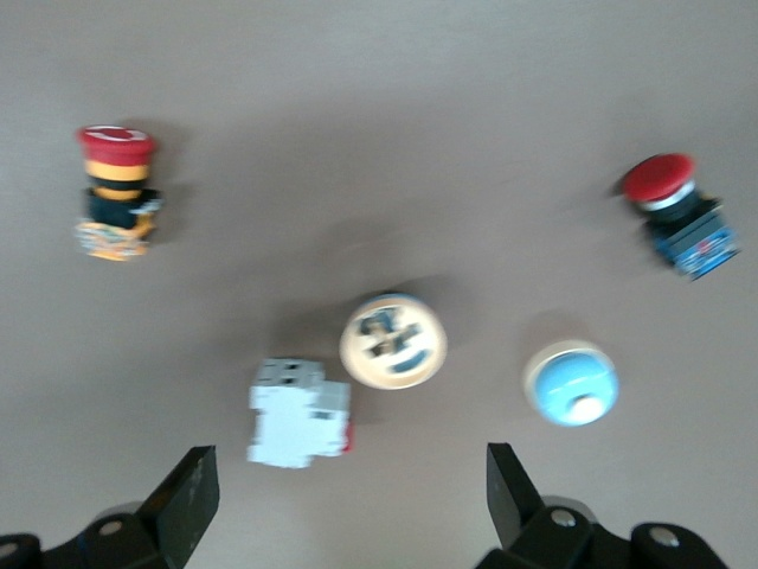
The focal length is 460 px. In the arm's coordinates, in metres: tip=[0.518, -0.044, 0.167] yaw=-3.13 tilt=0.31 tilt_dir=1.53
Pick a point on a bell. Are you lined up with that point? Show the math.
Bell: pixel (572, 383)
Spot straight below the gripper: (367, 269)
Offset right in the image ~ 0.147 m
Offset up in the image ~ -0.077 m
Image right, in the arm's axes = (cos(yaw), sin(yaw)) = (cos(-3.13), sin(-3.13)) = (-1.000, -0.012)
Image up, in the arm's axes = (-sin(yaw), cos(yaw)) = (0.012, -1.000)
Move = offset right * image right + offset up * image up = 0.147 * (-1.000, -0.012) + (-0.077) * (0.012, -1.000) = (-0.148, 0.075) m
Goal = tip + move = (0.518, -0.044) + (-0.148, 0.075) = (0.370, 0.031) m
Length of the move = sqrt((-0.148)**2 + 0.075**2) = 0.166 m
Lined up (within 0.02 m)? 0.166 >= 0.02, so no
